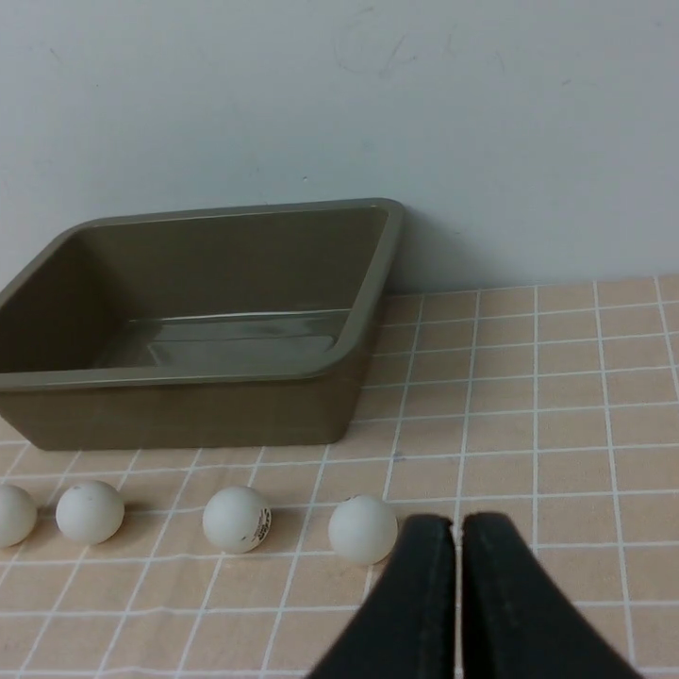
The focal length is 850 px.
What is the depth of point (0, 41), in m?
0.655
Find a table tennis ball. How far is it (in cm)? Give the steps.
Position in the image: (239, 507)
Endpoints: (212, 544), (261, 495)
Apparent size = sqrt((261 - 212)**2 + (544 - 495)**2) = 69 px
Actual size ~ 3.9 cm
Depth = focal length * actual size / apparent size = 850 * 3.9 / 69 = 48.0 cm
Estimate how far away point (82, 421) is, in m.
0.595
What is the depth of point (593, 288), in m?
0.696
